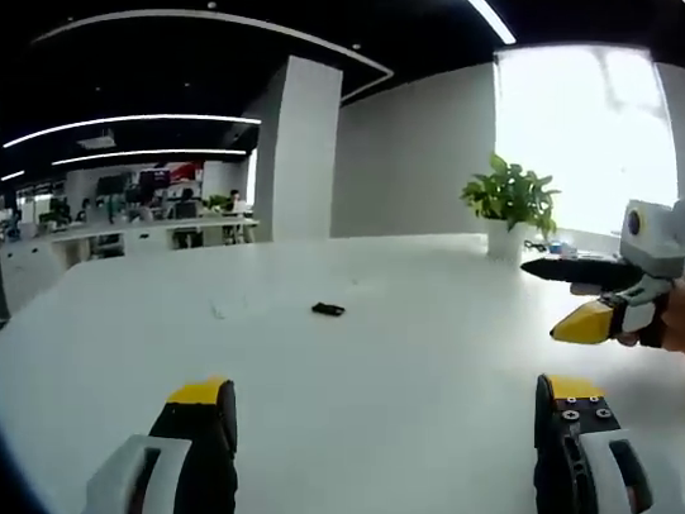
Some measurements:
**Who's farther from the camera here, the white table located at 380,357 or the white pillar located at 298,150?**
the white pillar

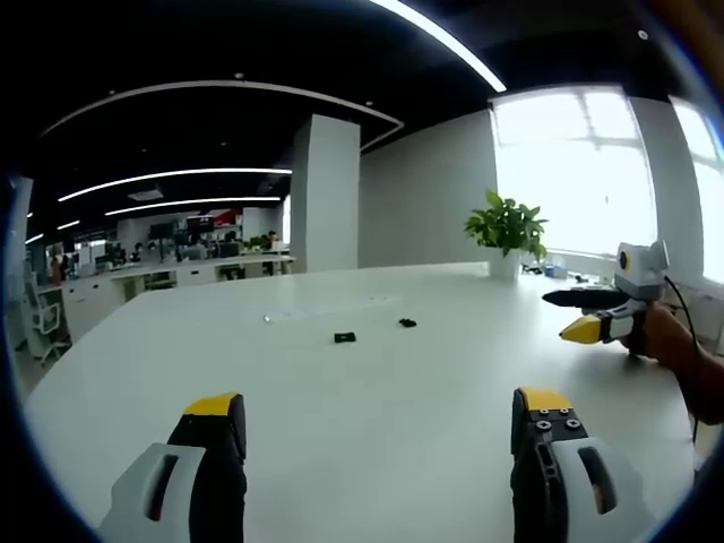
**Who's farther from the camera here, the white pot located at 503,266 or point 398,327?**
the white pot located at 503,266

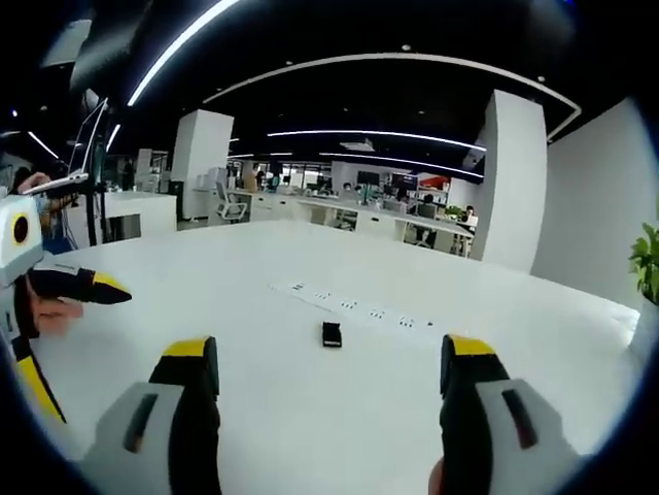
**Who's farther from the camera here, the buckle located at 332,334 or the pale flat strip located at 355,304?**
the pale flat strip

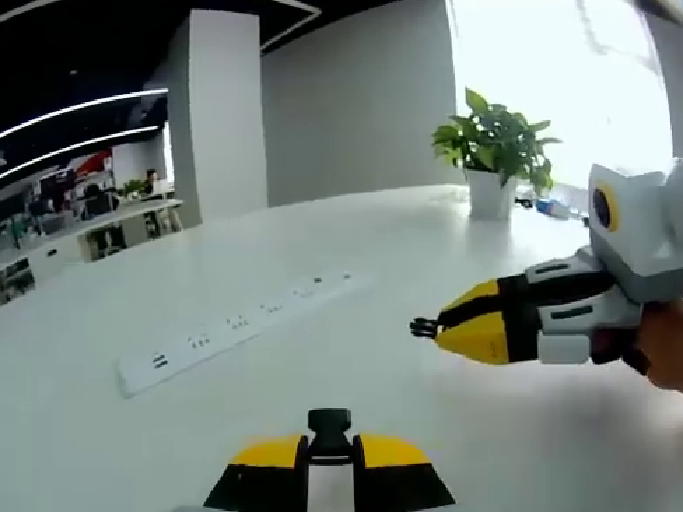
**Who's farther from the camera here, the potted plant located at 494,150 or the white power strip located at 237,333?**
the potted plant

